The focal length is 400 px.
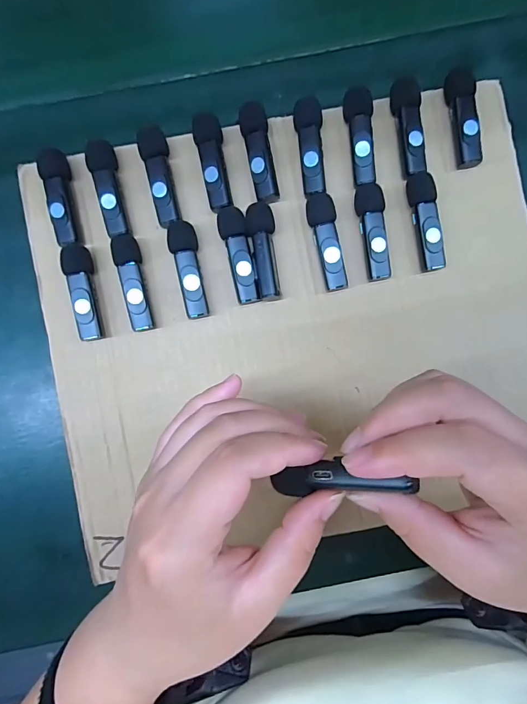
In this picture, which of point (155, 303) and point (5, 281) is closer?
point (155, 303)

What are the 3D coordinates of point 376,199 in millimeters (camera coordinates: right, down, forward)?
(78, -105, 274)

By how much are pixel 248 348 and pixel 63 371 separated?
131mm

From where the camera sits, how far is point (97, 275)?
289 mm

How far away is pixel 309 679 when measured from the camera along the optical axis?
214 millimetres

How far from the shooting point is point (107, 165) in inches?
11.07

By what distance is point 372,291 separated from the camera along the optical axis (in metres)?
0.281

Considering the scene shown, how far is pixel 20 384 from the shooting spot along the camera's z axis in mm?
316

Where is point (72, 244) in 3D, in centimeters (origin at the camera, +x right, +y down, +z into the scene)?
(-12.8, -7.3, 27.7)

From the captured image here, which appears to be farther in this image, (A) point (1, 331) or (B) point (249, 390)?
(A) point (1, 331)

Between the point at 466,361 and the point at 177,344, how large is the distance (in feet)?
0.673

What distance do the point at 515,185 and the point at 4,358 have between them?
401 mm

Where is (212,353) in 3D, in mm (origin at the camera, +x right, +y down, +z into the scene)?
(-36, 1, 288)

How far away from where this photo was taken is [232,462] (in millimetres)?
149

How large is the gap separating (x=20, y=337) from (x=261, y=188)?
0.710 feet

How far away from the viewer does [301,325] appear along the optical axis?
11.21 inches

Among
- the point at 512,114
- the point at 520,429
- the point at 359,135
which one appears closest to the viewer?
the point at 520,429

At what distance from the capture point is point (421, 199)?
10.65 inches

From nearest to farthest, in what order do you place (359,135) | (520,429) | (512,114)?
(520,429)
(359,135)
(512,114)

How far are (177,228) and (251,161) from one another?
0.067m

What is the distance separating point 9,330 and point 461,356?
341mm

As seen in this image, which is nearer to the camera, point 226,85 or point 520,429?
point 520,429

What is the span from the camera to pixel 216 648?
6.30 inches
